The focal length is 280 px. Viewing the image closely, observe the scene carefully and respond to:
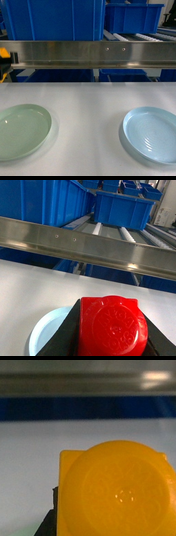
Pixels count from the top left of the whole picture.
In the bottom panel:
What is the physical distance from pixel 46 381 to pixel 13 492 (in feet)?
0.452

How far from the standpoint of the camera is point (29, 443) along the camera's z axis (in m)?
0.376

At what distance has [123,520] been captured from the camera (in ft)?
0.215

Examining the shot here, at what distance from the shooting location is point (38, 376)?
31.4cm

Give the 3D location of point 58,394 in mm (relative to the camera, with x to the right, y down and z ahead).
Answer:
(-34, -62, 319)

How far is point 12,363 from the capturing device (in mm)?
285

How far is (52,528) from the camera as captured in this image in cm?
7.4

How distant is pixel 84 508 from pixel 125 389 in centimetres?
27.6

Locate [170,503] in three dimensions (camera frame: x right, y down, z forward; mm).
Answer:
(20, 13, 67)

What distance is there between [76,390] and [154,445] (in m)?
0.147

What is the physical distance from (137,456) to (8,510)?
27.4 cm

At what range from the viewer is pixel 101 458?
0.231ft

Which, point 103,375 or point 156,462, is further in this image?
point 103,375

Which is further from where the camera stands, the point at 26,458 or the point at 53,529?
the point at 26,458

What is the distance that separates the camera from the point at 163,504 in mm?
67

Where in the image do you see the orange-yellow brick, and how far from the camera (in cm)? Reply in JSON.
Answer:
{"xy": [116, 528], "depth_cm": 6.5}

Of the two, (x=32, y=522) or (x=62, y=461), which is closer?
(x=62, y=461)

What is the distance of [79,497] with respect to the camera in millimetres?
67
